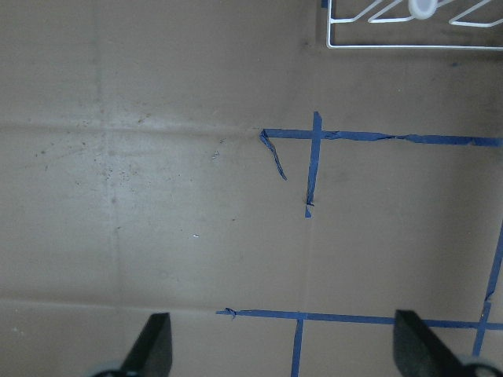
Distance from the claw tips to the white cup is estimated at 21.1 centimeters.
